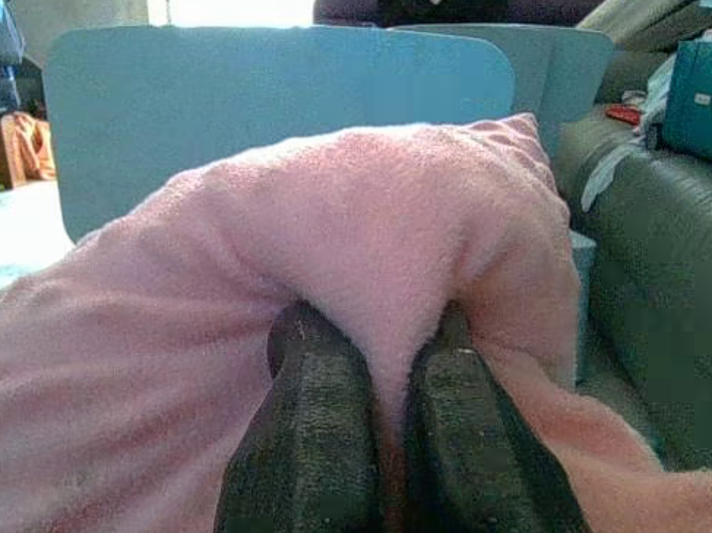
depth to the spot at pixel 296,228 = 9.2cm
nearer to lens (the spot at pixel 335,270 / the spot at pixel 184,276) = The spot at pixel 335,270
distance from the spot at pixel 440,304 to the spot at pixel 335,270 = 1.5cm
